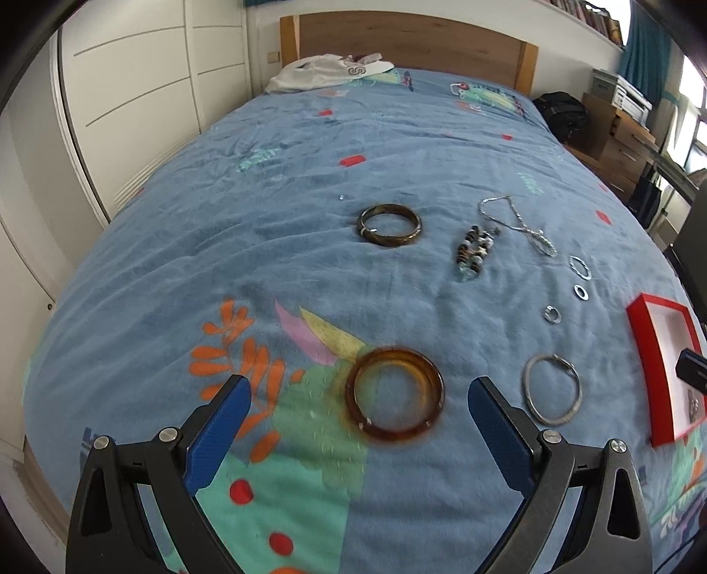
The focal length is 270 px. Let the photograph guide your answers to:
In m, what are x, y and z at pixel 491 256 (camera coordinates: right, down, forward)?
(0.153, -0.051, 0.286)

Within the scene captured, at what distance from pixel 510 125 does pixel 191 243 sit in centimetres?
108.1

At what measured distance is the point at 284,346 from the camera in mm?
221

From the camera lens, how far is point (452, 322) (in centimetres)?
23.6

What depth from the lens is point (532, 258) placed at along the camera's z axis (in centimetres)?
28.8

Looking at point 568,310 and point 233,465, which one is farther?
point 568,310

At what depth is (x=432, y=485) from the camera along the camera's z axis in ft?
0.52

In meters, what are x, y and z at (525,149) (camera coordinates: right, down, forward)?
(0.470, -0.430, 0.577)

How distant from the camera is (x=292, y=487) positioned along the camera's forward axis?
0.16m

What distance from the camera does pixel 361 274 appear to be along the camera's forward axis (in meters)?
0.26

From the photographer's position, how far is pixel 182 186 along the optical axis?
0.41m

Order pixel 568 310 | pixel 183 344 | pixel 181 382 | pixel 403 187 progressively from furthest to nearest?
pixel 403 187
pixel 568 310
pixel 183 344
pixel 181 382

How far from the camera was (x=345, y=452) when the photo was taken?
174 mm

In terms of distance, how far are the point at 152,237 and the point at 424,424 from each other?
424 mm

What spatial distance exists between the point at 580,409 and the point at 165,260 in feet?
1.62

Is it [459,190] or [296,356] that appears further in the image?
[459,190]

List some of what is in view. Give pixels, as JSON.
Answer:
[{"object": "amber bangle", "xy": [395, 394]}, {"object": "silver hoop bracelet", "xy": [552, 389]}, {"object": "wooden headboard", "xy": [410, 39]}, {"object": "silver chain", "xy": [517, 220]}, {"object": "dark bangle", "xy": [389, 224]}, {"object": "black bag", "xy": [559, 110]}]

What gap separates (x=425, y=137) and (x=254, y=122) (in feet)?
1.57
